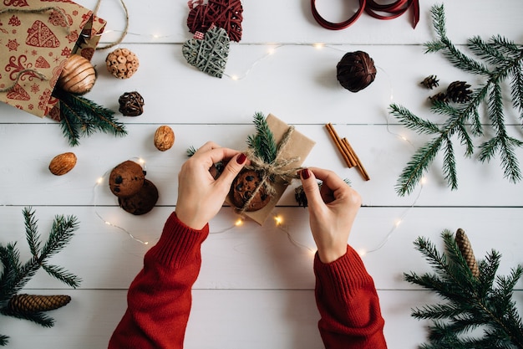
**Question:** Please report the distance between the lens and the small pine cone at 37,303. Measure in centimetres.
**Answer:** 60.4 cm.

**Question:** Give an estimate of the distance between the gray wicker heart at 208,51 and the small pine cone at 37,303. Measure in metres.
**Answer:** 0.453 m.

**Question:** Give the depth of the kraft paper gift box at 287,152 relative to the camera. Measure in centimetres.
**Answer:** 60.0 cm.

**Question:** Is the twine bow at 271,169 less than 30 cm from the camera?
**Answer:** Nope.

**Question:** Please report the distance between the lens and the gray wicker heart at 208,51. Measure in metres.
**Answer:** 0.620 m.

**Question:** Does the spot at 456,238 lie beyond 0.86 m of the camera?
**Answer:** Nope.

